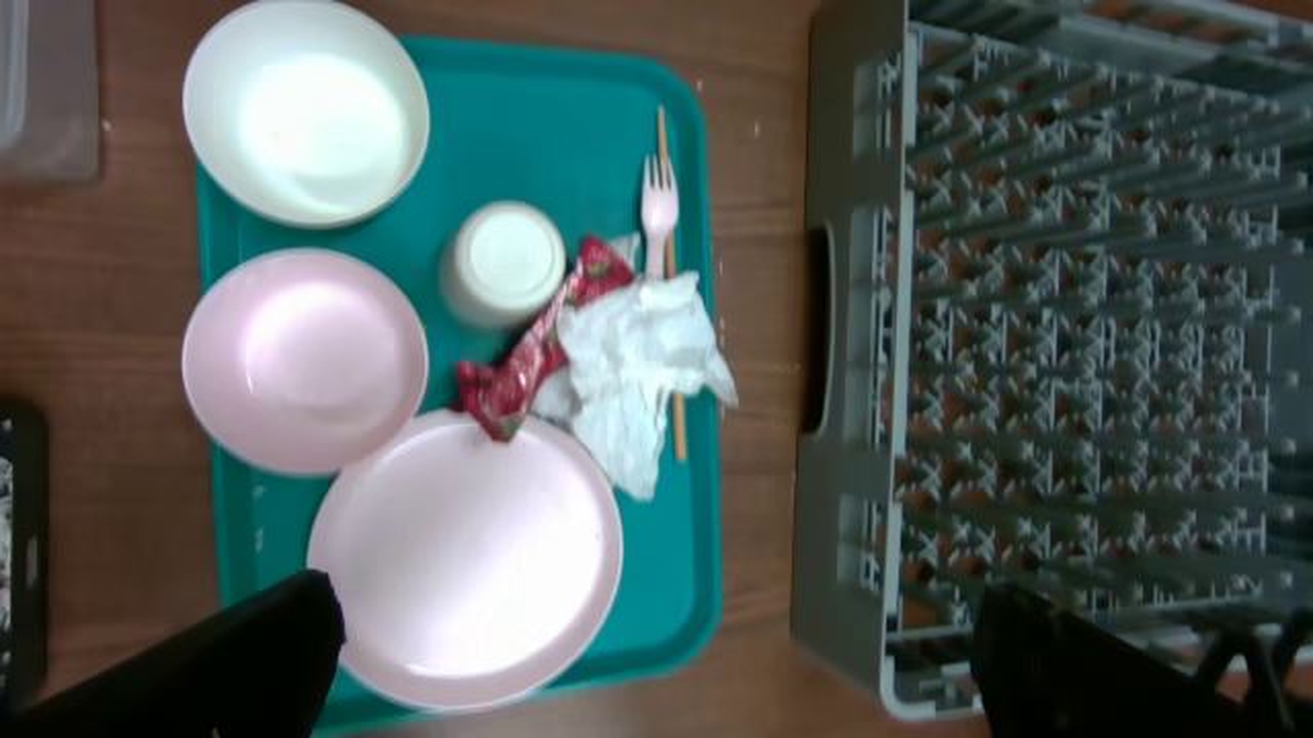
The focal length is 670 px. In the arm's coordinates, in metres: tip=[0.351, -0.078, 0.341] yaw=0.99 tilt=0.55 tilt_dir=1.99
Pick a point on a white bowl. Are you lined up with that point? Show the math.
White bowl: pixel (302, 89)
Going straight down, the gripper lands at: (489, 425)
Gap right in the image ≈ -0.106 m
Gap up in the image ≈ 0.194 m
Image right, in the arm's axes = (cos(yaw), sin(yaw)) = (cos(0.99), sin(0.99)) = (0.549, 0.836)
Image up, in the arm's axes = (-sin(yaw), cos(yaw)) = (-0.836, 0.549)
Move = gap right × image right + gap up × image up = -0.106 × (0.549, 0.836) + 0.194 × (-0.836, 0.549) = (-0.220, 0.018) m
Goal = tip + move = (0.351, -0.078) + (-0.220, 0.018) = (0.131, -0.060) m
Distance to move = √((-0.220)² + 0.018²) = 0.221 m
Lined up (within 0.02 m)? 0.221 ≥ 0.02, so no
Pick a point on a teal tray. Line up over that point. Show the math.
Teal tray: pixel (544, 113)
Going straight down, the gripper lands at: (489, 425)
Gap right in the image ≈ 0.035 m
Gap up in the image ≈ 0.198 m
Image right, in the arm's axes = (cos(yaw), sin(yaw)) = (cos(0.99), sin(0.99)) = (0.549, 0.836)
Image up, in the arm's axes = (-sin(yaw), cos(yaw)) = (-0.836, 0.549)
Move = gap right × image right + gap up × image up = 0.035 × (0.549, 0.836) + 0.198 × (-0.836, 0.549) = (-0.146, 0.138) m
Goal = tip + move = (0.351, -0.078) + (-0.146, 0.138) = (0.205, 0.060) m
Distance to move = √((-0.146)² + 0.138²) = 0.201 m
Already lined up (within 0.02 m)? 0.201 ≥ 0.02, so no
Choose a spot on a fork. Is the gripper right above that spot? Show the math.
Fork: pixel (659, 173)
Going straight down, the gripper lands at: (489, 425)
Gap right in the image ≈ 0.112 m
Gap up in the image ≈ 0.165 m
Image right, in the arm's axes = (cos(yaw), sin(yaw)) = (cos(0.99), sin(0.99)) = (0.549, 0.836)
Image up, in the arm's axes = (-sin(yaw), cos(yaw)) = (-0.836, 0.549)
Move = gap right × image right + gap up × image up = 0.112 × (0.549, 0.836) + 0.165 × (-0.836, 0.549) = (-0.076, 0.184) m
Goal = tip + move = (0.351, -0.078) + (-0.076, 0.184) = (0.275, 0.106) m
Distance to move = √((-0.076)² + 0.184²) = 0.199 m
Lined up (within 0.02 m)? 0.199 ≥ 0.02, so no
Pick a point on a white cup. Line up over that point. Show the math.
White cup: pixel (503, 259)
Going straight down, the gripper lands at: (489, 425)
Gap right in the image ≈ 0.003 m
Gap up in the image ≈ 0.089 m
Image right, in the arm's axes = (cos(yaw), sin(yaw)) = (cos(0.99), sin(0.99)) = (0.549, 0.836)
Image up, in the arm's axes = (-sin(yaw), cos(yaw)) = (-0.836, 0.549)
Move = gap right × image right + gap up × image up = 0.003 × (0.549, 0.836) + 0.089 × (-0.836, 0.549) = (-0.073, 0.051) m
Goal = tip + move = (0.351, -0.078) + (-0.073, 0.051) = (0.278, -0.027) m
Distance to move = √((-0.073)² + 0.051²) = 0.089 m
Already lined up (within 0.02 m)? 0.089 ≥ 0.02, so no
